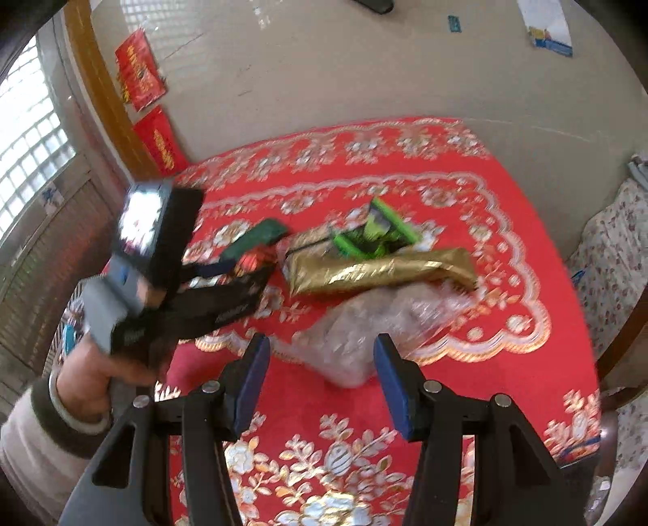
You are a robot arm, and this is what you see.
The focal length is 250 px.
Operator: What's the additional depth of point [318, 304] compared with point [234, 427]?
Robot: 17.5 centimeters
